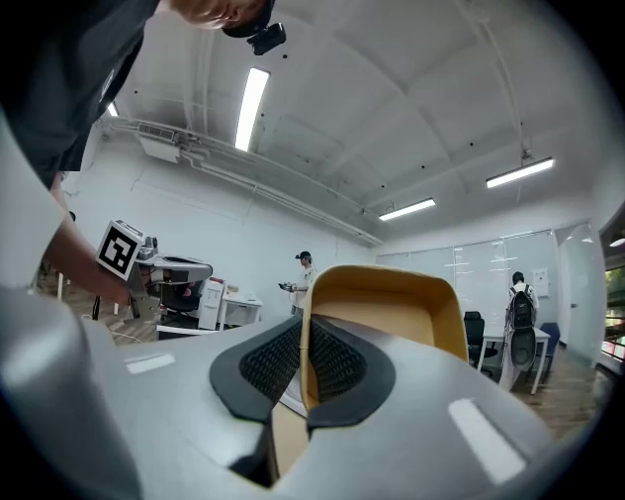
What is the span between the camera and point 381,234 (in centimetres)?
455.3

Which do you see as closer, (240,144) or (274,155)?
(240,144)

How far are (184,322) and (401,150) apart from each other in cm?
509.7

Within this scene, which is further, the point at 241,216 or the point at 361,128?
the point at 241,216

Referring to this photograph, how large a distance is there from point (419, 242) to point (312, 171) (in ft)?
10.861

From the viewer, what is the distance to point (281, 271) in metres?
3.249

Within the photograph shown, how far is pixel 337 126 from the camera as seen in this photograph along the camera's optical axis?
2.168 meters

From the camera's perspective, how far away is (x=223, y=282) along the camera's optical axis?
2.507 metres

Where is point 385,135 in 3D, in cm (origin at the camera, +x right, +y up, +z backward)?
(131.4, 204.9, -211.8)

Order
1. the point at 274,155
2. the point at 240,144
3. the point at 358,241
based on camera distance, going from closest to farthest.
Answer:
the point at 240,144 → the point at 274,155 → the point at 358,241

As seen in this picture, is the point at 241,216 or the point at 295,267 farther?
the point at 295,267

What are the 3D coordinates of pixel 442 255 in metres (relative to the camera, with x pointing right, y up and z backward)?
(3.035, -0.155, -2.852)

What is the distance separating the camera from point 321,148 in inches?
106.67

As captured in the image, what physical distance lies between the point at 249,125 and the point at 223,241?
7.072 ft

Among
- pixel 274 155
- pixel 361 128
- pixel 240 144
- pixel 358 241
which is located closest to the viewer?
pixel 240 144

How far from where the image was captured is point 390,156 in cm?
255.2

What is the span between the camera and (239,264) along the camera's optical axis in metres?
2.846

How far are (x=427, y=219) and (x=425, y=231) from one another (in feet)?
1.074

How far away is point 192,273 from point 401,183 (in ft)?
13.045

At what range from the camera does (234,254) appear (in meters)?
2.824

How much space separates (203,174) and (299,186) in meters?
2.283

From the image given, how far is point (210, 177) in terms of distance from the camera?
2.703m

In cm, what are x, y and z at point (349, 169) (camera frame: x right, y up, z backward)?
(87.2, 186.8, -317.5)
